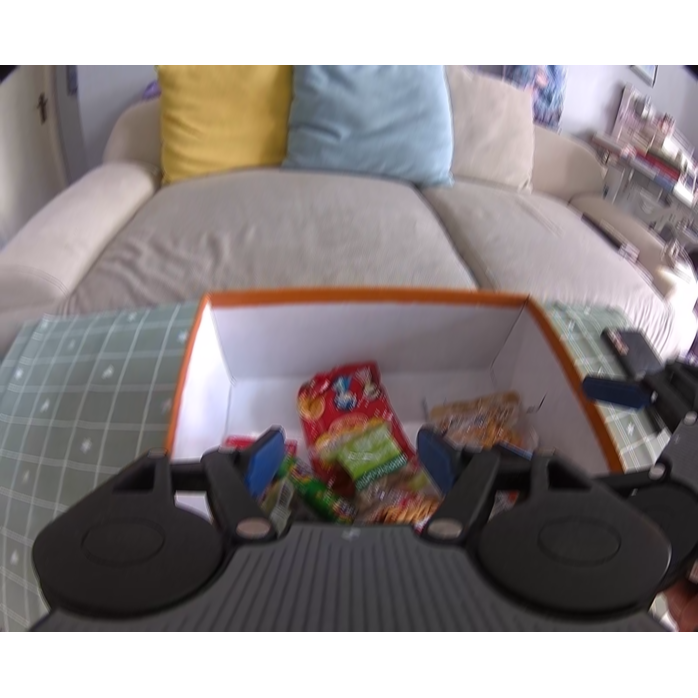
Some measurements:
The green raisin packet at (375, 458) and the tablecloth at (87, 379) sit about 35 centimeters from each other.
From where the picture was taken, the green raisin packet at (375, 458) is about 22 centimeters away.
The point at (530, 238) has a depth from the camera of 61 centimeters.
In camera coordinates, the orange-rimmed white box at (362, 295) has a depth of 26 centimeters.
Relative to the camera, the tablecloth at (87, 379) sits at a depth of 30 centimeters.
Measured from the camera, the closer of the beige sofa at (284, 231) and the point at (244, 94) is the beige sofa at (284, 231).
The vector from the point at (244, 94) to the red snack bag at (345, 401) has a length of 85 centimeters.
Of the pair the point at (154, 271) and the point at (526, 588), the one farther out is the point at (154, 271).
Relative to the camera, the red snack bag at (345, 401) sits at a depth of 28 centimeters.
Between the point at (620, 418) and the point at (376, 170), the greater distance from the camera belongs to the point at (376, 170).
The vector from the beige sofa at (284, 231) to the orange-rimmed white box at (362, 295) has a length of 33 centimeters.
